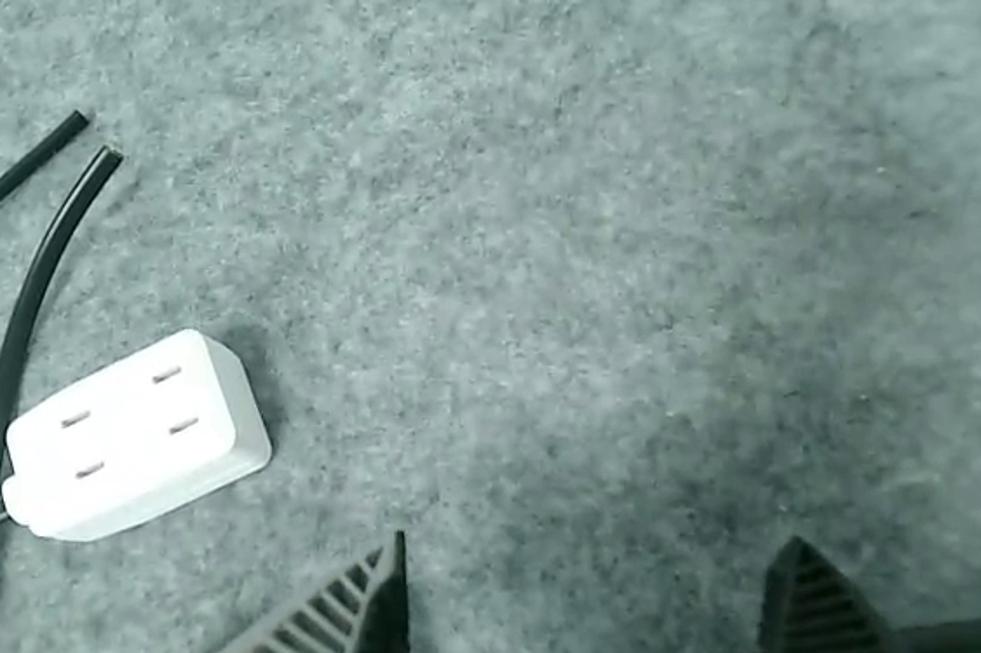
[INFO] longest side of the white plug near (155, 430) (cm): 5.7
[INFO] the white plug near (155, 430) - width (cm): 3.3
